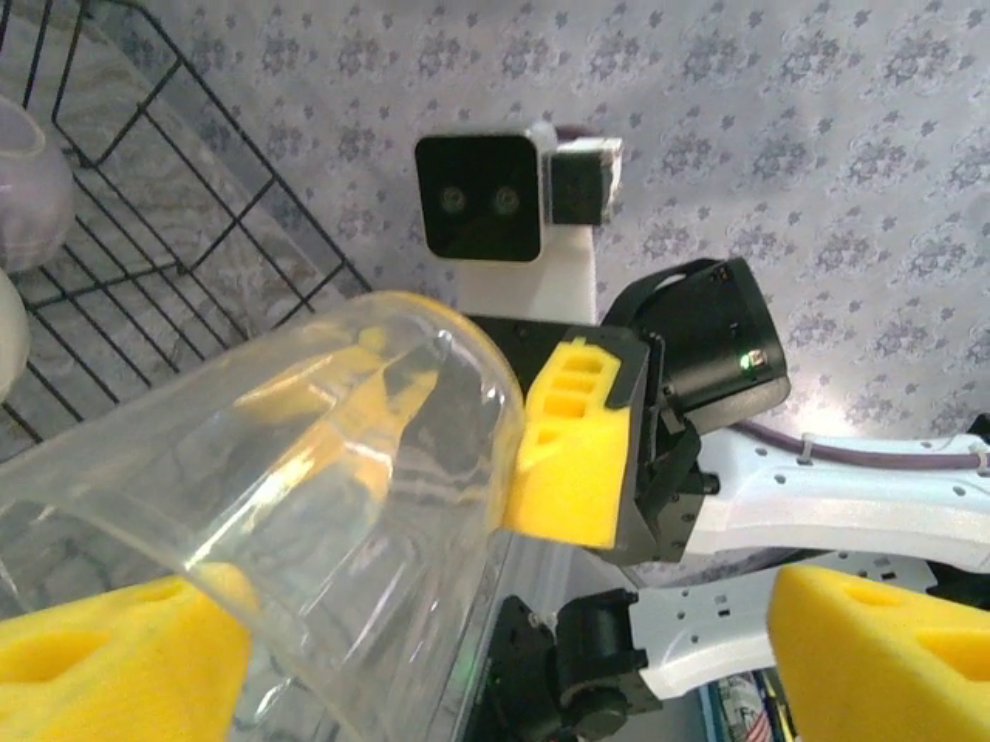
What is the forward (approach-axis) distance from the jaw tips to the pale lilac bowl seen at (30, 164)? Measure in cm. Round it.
28 centimeters
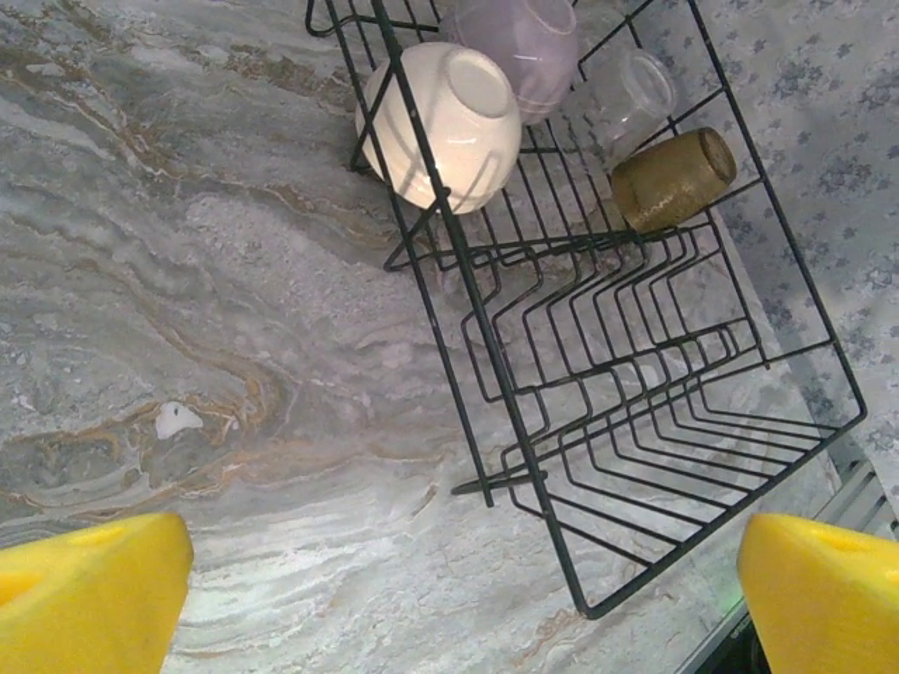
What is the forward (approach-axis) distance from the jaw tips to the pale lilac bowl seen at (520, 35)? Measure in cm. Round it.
37 centimeters
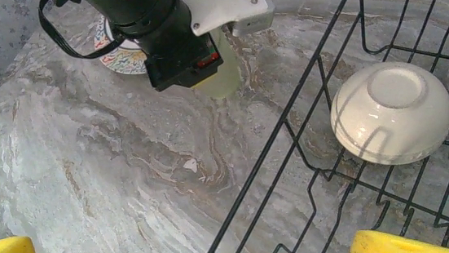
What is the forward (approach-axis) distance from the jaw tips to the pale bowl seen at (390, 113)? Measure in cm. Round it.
21 centimeters
